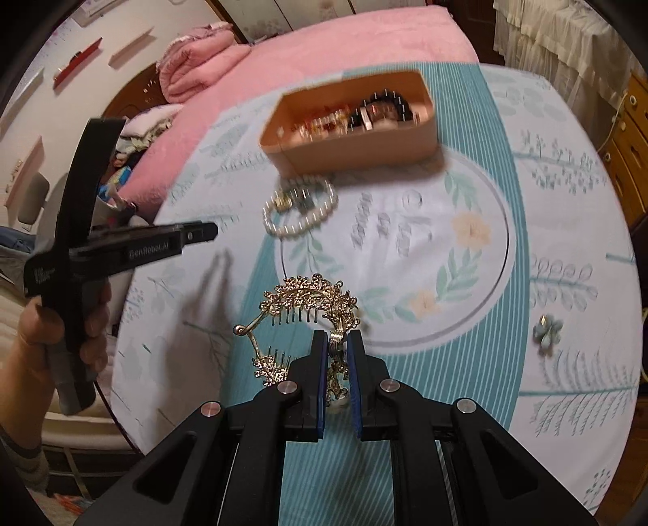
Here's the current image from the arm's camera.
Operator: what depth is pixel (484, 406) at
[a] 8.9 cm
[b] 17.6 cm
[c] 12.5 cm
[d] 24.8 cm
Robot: [c]
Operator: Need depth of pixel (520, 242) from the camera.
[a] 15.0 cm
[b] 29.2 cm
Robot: [a]
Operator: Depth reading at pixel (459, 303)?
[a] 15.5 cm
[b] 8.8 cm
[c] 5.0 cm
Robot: [a]
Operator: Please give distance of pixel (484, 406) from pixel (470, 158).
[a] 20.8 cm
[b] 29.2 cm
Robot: [a]
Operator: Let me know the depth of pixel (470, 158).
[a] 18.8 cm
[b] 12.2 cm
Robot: [a]
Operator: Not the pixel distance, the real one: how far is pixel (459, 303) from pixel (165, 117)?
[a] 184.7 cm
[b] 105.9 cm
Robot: [a]
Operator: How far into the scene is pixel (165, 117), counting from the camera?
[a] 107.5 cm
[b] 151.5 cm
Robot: [a]
